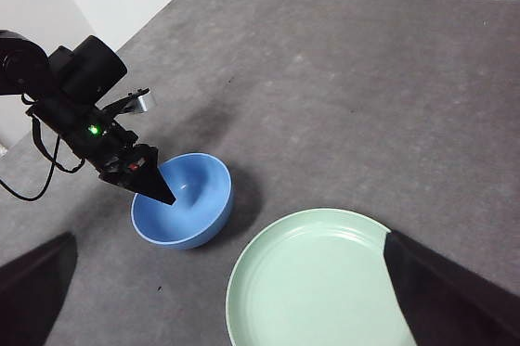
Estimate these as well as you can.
the green plate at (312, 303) along-axis distance ahead of gripper - 24.0 cm
Up/down (gripper camera) from the tool axis to the green plate - down
the green plate L-R distance from jaws - 8.4 cm right
